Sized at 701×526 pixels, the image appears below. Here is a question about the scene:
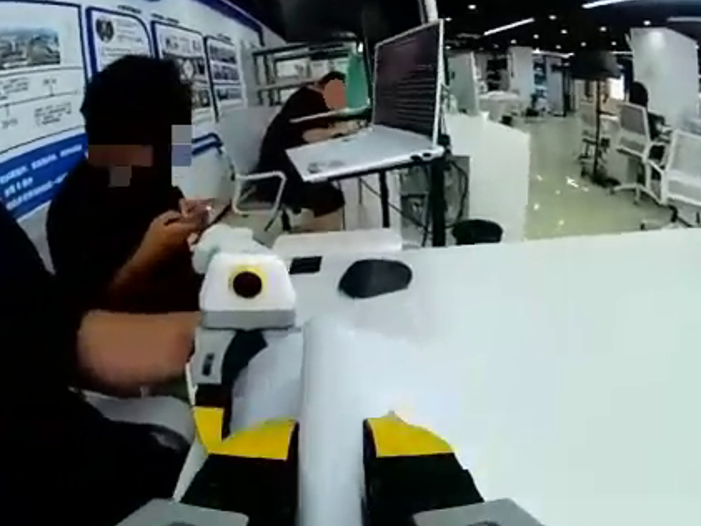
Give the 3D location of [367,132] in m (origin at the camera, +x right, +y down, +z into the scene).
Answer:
(0.046, -0.338, 0.864)

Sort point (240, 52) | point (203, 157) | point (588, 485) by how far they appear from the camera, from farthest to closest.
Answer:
point (240, 52) → point (203, 157) → point (588, 485)

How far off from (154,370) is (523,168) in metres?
2.026

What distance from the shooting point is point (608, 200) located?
283.9 cm

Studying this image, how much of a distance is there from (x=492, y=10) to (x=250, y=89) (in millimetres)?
4083

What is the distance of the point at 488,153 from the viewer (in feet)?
5.928

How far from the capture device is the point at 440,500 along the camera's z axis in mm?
63

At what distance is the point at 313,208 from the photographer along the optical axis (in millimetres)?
1895

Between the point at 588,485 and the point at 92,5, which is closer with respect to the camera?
the point at 588,485

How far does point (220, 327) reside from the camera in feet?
0.782

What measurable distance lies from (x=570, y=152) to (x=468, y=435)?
5.340 m

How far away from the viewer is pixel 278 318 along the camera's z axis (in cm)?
25.2

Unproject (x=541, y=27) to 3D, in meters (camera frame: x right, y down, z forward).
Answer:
(3.253, -3.882, 4.197)

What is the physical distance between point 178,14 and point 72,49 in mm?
1499

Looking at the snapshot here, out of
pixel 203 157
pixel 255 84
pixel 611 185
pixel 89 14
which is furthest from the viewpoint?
pixel 255 84

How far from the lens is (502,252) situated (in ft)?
1.792

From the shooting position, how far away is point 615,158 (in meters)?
3.024

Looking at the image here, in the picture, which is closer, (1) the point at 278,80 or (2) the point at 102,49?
(2) the point at 102,49

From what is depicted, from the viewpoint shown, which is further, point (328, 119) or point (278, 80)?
point (278, 80)

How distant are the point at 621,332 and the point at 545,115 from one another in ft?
19.209

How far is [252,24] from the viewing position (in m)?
4.177

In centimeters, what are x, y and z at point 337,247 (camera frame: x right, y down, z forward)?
(-2.4, -2.8, 62.2)

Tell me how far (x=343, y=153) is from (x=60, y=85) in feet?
5.180
